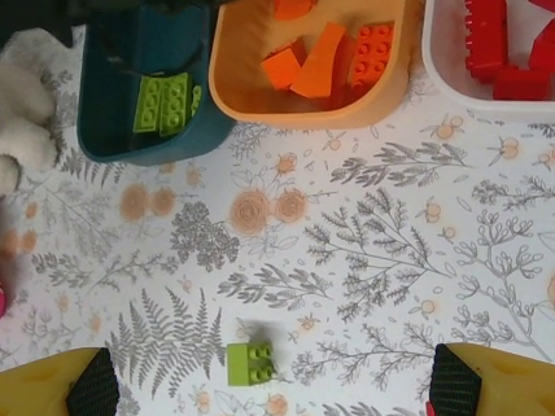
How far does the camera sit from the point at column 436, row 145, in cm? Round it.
38 centimeters

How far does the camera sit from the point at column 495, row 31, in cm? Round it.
34 centimeters

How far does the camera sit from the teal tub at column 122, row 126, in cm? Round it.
54 centimeters

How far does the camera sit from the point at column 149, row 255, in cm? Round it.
51 centimeters

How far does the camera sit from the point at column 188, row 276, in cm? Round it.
48 centimeters

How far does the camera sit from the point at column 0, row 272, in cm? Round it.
63 centimeters

